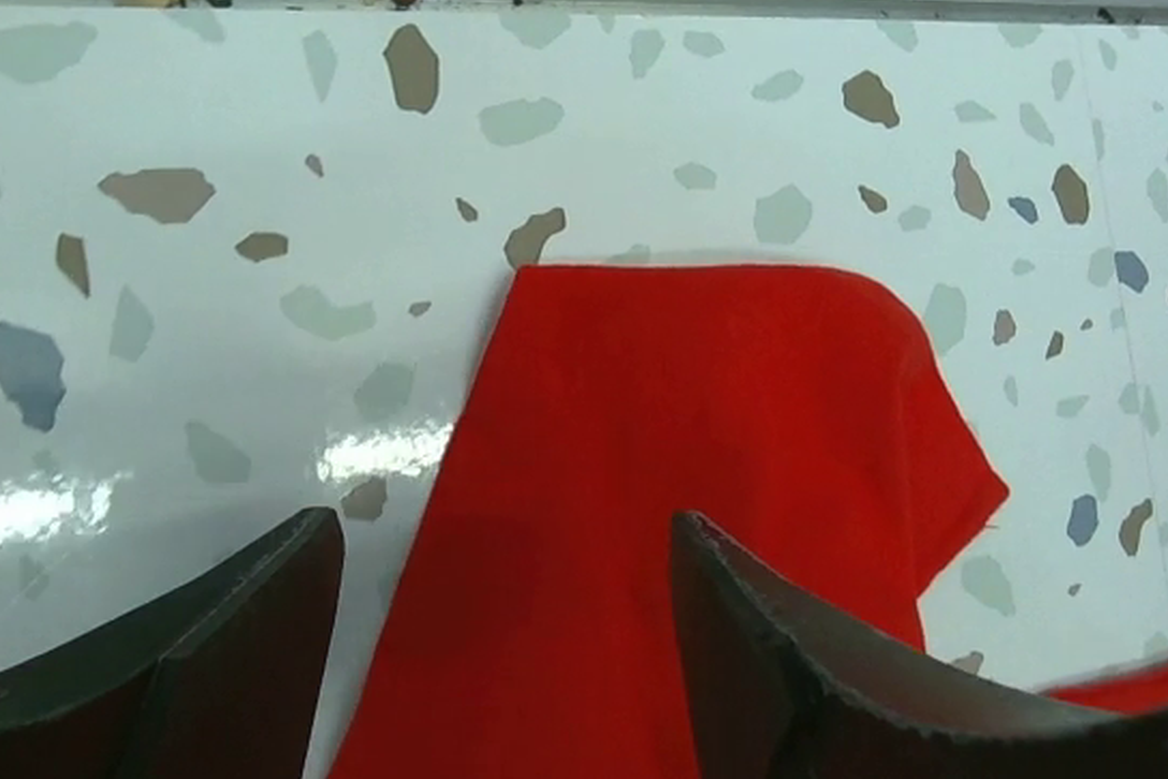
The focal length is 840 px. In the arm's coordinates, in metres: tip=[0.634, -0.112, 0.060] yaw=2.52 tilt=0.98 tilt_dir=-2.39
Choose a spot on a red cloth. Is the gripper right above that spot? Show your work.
Red cloth: at (771, 400)
Going straight down, the gripper lands at: (459, 516)
Gap right in the picture ≈ 0.076 m
Gap up in the picture ≈ 0.028 m
Picture right, in the arm's axes = (cos(yaw), sin(yaw)) = (cos(2.52), sin(2.52)) = (-0.813, 0.582)
Picture up, in the arm's axes = (-sin(yaw), cos(yaw)) = (-0.582, -0.813)
Move = gap right * picture right + gap up * picture up = 0.076 * (-0.813, 0.582) + 0.028 * (-0.582, -0.813) = (-0.078, 0.021) m
New position = tip + move = (0.634, -0.112) + (-0.078, 0.021) = (0.556, -0.091) m
Distance to move = sqrt((-0.078)^2 + 0.021^2) = 0.081 m
Lined up (within 0.02 m)? 0.081 >= 0.02, so no
